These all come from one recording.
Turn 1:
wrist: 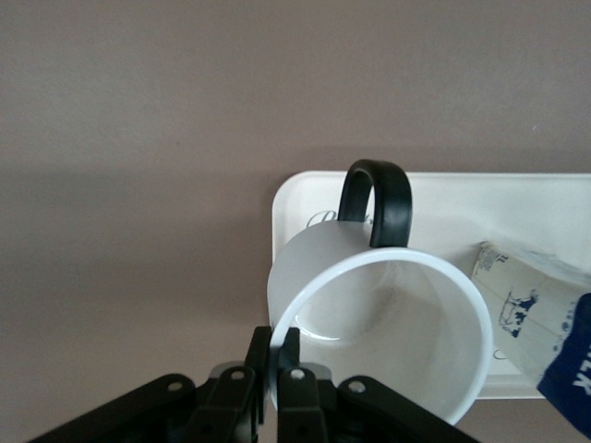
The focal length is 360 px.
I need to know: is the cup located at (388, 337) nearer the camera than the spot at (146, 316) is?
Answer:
Yes.
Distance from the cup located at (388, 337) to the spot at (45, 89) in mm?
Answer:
320mm.
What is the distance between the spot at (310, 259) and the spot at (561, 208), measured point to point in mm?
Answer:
283mm.
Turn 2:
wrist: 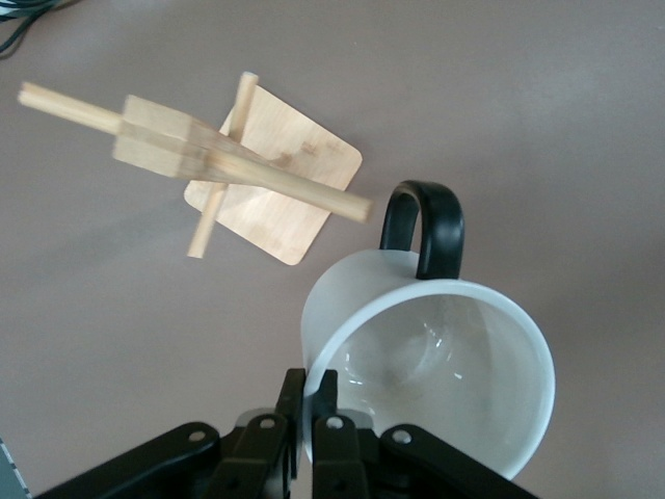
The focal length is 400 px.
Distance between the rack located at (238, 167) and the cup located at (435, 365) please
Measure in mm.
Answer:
142mm.
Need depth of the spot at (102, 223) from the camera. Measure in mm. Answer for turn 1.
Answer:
312mm.
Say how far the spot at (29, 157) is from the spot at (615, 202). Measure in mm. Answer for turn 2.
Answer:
720mm.
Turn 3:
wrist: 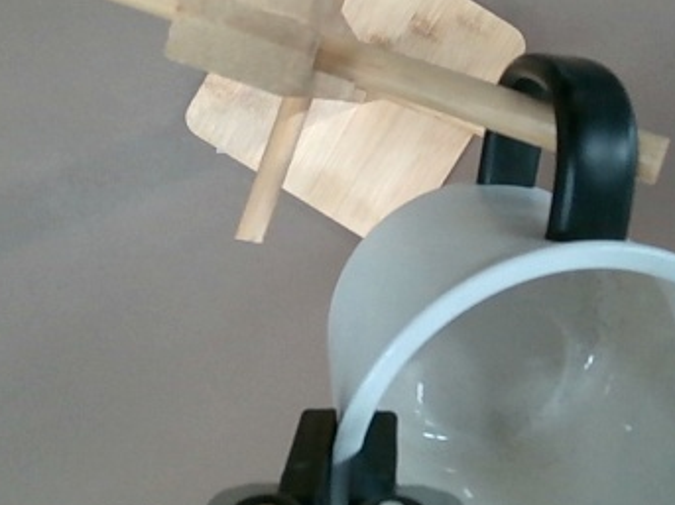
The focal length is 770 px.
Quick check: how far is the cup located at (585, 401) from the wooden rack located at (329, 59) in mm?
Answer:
121mm.
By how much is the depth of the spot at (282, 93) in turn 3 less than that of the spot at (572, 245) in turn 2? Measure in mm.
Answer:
352mm.
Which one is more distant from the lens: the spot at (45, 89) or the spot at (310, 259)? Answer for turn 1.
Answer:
The spot at (45, 89).
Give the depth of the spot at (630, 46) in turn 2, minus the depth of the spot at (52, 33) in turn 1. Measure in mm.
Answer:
195mm.
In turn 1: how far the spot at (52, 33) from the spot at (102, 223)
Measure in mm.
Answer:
154mm.
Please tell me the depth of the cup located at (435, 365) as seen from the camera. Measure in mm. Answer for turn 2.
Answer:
215mm.
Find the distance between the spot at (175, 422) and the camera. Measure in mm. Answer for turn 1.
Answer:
107mm.
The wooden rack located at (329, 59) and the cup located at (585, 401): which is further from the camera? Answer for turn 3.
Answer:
The cup.
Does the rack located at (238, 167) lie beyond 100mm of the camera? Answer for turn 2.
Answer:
Yes.
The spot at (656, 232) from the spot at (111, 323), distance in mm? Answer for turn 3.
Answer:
362mm.
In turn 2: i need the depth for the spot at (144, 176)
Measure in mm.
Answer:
486mm.
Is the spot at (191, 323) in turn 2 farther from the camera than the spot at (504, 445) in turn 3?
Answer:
Yes.
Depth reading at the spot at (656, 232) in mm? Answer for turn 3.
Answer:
478mm.
